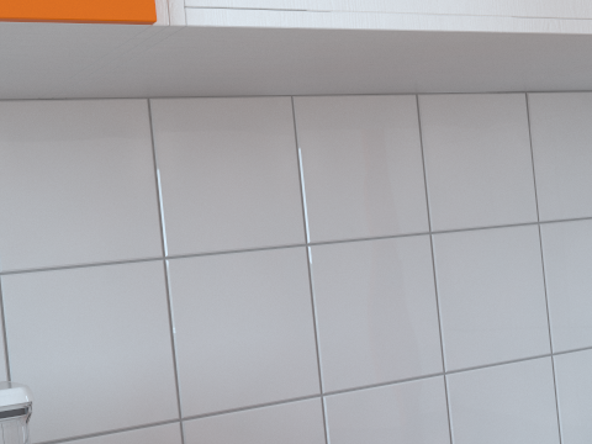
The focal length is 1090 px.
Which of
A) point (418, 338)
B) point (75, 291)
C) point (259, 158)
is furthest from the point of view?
point (418, 338)

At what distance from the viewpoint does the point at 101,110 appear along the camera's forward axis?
124cm

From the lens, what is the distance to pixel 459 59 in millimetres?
1210

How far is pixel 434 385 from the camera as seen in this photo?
1.42 meters

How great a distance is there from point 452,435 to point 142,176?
536mm

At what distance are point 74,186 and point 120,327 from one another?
16 centimetres

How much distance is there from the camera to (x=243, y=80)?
1.22 metres

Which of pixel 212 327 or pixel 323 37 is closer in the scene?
pixel 323 37

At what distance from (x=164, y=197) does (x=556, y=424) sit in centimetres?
65

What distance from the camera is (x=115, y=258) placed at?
4.05ft

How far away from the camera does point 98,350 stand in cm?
122

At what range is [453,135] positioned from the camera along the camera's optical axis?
1465 mm

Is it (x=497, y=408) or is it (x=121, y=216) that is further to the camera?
(x=497, y=408)

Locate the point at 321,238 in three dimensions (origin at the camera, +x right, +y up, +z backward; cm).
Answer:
(3, -2, -136)

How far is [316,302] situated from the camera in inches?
53.1

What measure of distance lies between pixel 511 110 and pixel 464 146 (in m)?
0.10

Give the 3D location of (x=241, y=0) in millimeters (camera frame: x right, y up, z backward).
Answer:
(-46, 188, -941)

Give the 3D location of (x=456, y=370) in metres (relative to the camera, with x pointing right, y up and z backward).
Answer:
(0.21, -0.20, -1.44)

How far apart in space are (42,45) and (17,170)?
28 cm

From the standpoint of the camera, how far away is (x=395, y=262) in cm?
141

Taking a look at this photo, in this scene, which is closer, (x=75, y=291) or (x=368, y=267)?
(x=75, y=291)

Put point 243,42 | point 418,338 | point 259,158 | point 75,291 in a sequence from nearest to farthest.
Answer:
point 243,42, point 75,291, point 259,158, point 418,338

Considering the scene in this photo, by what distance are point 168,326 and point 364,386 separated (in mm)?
275
